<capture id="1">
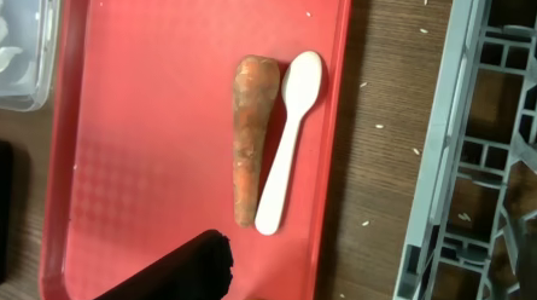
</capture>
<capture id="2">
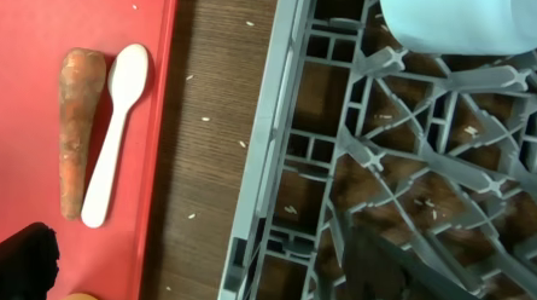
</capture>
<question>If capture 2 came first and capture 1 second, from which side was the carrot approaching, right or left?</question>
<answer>Left</answer>
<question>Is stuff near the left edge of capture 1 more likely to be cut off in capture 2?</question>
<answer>Yes</answer>
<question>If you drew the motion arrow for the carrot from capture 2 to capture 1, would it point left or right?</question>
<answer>Right</answer>
